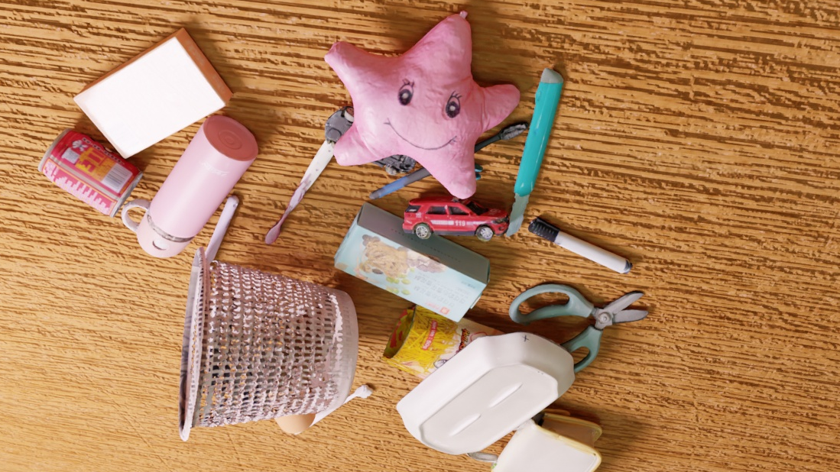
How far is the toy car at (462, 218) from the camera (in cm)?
78.6
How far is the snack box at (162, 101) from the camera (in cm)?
75.5
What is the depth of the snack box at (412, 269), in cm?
83.9
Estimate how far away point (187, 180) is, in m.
0.771
